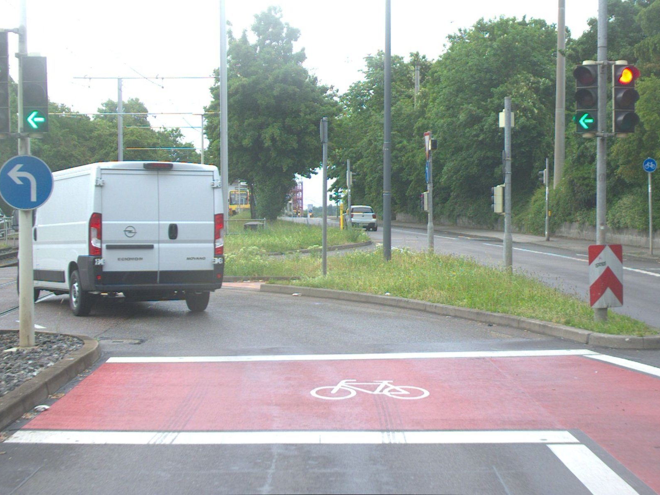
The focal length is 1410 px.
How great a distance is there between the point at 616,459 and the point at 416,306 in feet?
40.8

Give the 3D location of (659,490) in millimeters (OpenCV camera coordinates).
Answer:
(1820, 1333, 7795)

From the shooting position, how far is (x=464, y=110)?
75.5 m

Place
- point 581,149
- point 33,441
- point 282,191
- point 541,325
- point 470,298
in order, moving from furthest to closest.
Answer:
point 282,191 → point 581,149 → point 470,298 → point 541,325 → point 33,441

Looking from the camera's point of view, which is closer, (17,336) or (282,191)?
(17,336)

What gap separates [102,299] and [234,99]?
53.1 m

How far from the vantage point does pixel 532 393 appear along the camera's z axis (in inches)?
469

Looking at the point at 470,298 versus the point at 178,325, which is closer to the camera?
the point at 178,325

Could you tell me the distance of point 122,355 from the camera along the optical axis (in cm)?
1484

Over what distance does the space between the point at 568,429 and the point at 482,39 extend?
68740mm

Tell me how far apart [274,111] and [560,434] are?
62.6m

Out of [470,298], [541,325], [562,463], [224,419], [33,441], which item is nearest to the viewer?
[562,463]

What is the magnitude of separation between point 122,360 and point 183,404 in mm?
3301

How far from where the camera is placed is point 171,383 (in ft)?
40.9

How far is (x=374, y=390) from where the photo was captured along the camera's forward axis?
12.1 m

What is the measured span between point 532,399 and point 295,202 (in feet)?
204

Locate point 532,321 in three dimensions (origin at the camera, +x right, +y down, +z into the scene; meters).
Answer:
(2.49, 0.90, 17.37)

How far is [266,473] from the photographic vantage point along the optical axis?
828 centimetres

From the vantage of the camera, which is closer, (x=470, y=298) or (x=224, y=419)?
(x=224, y=419)

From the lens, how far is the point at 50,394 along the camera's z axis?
439 inches

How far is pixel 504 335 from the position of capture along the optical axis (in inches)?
670

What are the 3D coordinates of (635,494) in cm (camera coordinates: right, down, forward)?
(168, 135, 779)

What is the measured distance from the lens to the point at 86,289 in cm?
2021
